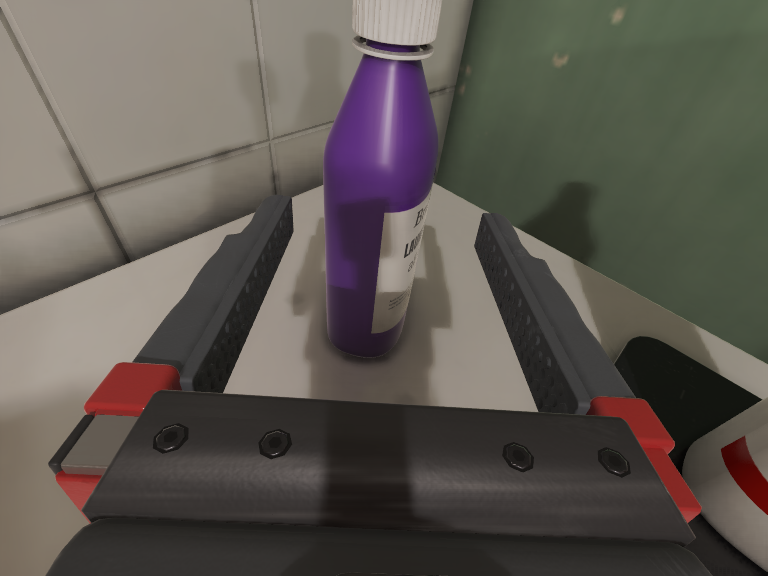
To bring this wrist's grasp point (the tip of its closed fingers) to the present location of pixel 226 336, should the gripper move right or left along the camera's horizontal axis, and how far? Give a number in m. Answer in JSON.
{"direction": "left", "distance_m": 0.041}

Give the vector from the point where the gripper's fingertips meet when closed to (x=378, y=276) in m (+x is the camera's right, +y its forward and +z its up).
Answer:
(-0.004, 0.033, -0.023)

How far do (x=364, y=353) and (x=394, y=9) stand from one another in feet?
0.604

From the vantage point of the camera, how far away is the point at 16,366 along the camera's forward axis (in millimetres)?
231

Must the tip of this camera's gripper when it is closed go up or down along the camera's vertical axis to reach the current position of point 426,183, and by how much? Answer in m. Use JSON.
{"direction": "up", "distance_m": 0.020}

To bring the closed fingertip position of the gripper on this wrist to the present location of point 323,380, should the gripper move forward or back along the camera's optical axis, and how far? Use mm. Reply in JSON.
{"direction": "forward", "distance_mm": 78}

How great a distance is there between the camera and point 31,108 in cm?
22.9

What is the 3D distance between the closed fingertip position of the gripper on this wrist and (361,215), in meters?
0.015

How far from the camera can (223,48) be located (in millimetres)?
287

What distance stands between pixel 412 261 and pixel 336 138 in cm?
7.7

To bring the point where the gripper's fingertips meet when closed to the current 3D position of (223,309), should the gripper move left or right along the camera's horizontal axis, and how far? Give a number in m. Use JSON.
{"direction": "left", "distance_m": 0.042}

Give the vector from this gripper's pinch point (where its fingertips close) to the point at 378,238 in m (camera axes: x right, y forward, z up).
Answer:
(-0.004, 0.016, -0.005)

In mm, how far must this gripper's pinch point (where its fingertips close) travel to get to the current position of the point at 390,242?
19

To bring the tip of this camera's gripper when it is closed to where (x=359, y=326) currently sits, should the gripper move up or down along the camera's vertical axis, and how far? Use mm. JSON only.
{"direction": "down", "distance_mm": 52}

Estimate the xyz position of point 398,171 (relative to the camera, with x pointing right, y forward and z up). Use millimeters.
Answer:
(6, 160, 49)

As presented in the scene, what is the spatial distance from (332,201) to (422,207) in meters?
0.043

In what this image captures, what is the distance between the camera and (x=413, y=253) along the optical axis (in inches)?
8.04

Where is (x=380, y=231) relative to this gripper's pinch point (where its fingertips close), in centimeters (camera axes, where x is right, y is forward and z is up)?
(-0.3, 1.3, -0.2)

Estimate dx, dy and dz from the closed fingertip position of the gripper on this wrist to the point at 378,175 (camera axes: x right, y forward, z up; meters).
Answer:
(-0.003, -0.006, 0.019)

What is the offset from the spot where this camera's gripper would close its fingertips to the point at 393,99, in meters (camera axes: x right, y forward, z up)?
(0.003, -0.015, 0.047)
